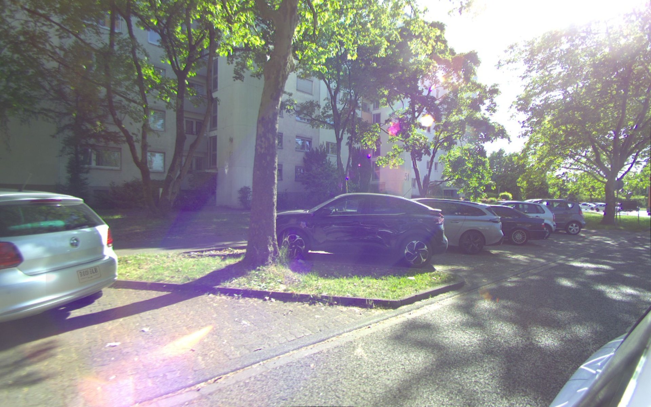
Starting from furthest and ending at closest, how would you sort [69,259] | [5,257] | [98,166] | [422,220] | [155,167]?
[155,167]
[98,166]
[422,220]
[69,259]
[5,257]

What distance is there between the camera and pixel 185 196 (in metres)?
20.0

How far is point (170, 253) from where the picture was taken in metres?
7.21

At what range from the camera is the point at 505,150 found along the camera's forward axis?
3042 inches

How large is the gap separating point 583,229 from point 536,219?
8787 millimetres

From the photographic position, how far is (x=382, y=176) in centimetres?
3945

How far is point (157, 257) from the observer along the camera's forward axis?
687 centimetres

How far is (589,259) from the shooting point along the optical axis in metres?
8.91

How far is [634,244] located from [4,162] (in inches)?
1124

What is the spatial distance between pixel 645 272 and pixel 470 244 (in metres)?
3.55

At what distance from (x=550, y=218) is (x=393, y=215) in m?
10.1

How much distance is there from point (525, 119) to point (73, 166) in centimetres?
2745

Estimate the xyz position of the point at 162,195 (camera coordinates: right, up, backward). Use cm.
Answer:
(-663, 18, -1402)

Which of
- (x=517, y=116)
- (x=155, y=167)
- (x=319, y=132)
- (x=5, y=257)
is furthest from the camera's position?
(x=319, y=132)

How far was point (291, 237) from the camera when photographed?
729 centimetres

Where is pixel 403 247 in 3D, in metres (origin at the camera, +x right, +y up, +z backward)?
(1.78, -0.99, -7.23)

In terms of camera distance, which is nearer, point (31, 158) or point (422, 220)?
point (422, 220)

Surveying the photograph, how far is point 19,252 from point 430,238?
6.71m

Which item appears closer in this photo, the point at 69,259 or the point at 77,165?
the point at 69,259

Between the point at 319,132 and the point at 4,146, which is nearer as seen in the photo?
the point at 4,146

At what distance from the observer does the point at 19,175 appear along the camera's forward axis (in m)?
17.9

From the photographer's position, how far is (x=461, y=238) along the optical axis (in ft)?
30.7

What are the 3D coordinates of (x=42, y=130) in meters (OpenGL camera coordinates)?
(-15.34, 3.67, -18.52)
